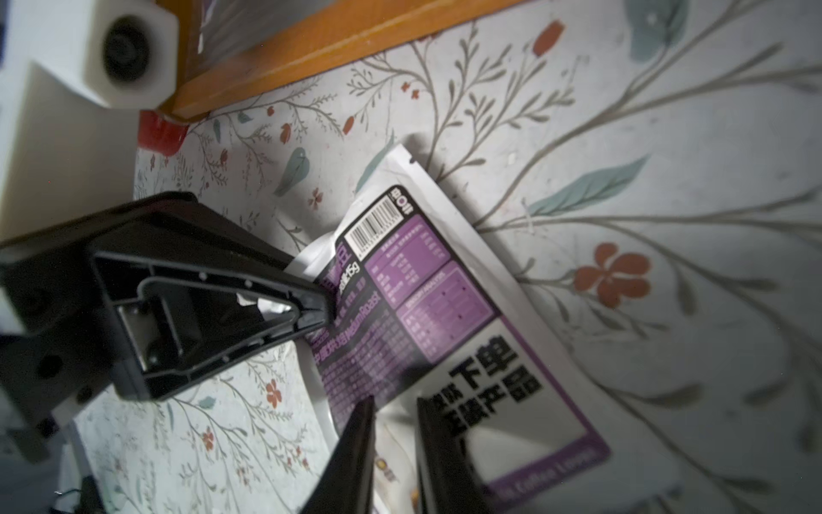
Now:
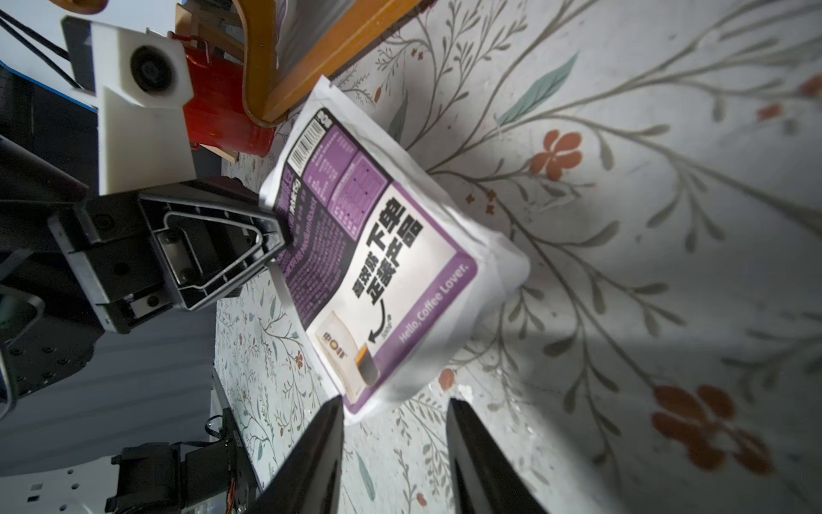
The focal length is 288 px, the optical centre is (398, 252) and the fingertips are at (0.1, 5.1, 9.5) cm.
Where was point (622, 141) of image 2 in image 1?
[709, 285]
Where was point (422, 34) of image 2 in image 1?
[419, 68]
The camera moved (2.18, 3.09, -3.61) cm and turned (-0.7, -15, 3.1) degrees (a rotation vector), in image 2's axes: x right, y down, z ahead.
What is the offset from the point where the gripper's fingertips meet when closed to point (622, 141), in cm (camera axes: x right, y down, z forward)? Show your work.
Same point in image 1: (709, 285)
Lens distortion: small
Corrected for the turn = (709, 285) rotated by (0.7, 15, -3.1) degrees = (946, 268)
Disparity in x = 946 - 622 = 324 px
Pixels from centre = 946 - 398 = 548 px
Depth = (focal length * move right - pixels from centre * move ahead) / disparity = (288 * 2.18 - 548 * (-3.61)) / 324 = (627.84 - (-1978.28)) / 324 = 2606.12 / 324 = 8.0 cm
Right of the camera ≈ 6.3 cm
Down from the camera ≈ -2.9 cm
From the fingertips = (right, down, depth) - fingertips = (6.3, -2.9, 8.0) - (0.1, 5.1, 9.5) = (6.2, -8.0, -1.5) cm
Between the fingers? no
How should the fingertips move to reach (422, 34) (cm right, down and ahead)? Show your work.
Same point in image 1: (419, 68)
Lens distortion: small
Corrected for the turn = (419, 68) rotated by (0.7, 15, -3.1) degrees = (488, 50)
Disparity in x = 488 - 422 = 66 px
Pixels from centre = 488 - 398 = 90 px
Depth = (focal length * move right - pixels from centre * move ahead) / disparity = (288 * 2.18 - 90 * (-3.61)) / 66 = (627.84 - (-324.9)) / 66 = 952.74 / 66 = 14.4 cm
Right of the camera ≈ 1.2 cm
Down from the camera ≈ -10.1 cm
From the fingertips = (right, down, depth) - fingertips = (1.2, -10.1, 14.4) - (0.1, 5.1, 9.5) = (1.1, -15.2, 4.9) cm
Between the fingers? no
